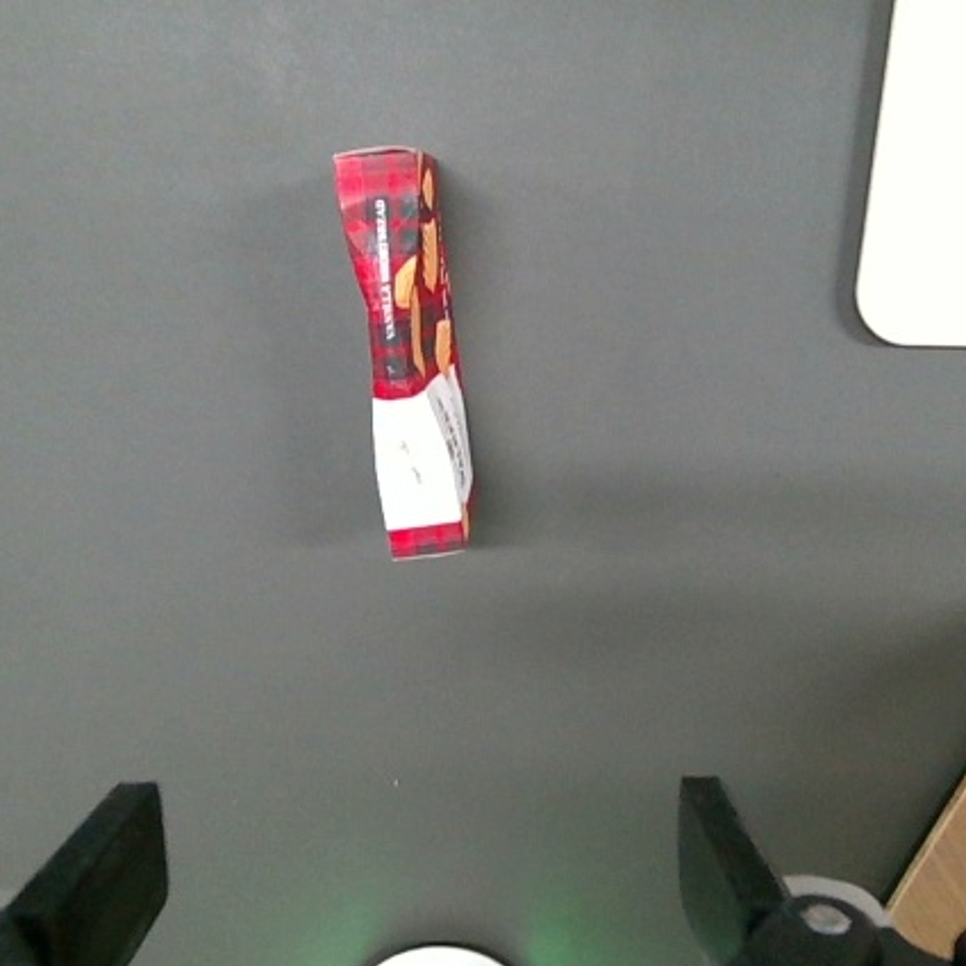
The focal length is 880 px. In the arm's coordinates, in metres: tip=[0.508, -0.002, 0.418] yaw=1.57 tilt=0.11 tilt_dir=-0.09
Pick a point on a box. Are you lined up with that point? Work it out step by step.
Box: at (385, 182)
Going straight down, the gripper lands at: (461, 418)
Offset right in the picture: about -0.035 m
Offset up in the picture: about 0.129 m
Picture right, in the arm's axes = (cos(yaw), sin(yaw)) = (cos(1.57), sin(1.57)) = (0.001, 1.000)
Picture up, in the arm's axes = (-sin(yaw), cos(yaw)) = (-1.000, 0.001)
Move = offset right * picture right + offset up * picture up = -0.035 * (0.001, 1.000) + 0.129 * (-1.000, 0.001) = (-0.129, -0.035) m
New position = tip + move = (0.508, -0.002) + (-0.129, -0.035) = (0.379, -0.037) m
Distance to move = sqrt((-0.129)^2 + (-0.035)^2) = 0.134 m
Lined up (within 0.02 m)? 0.134 >= 0.02, so no
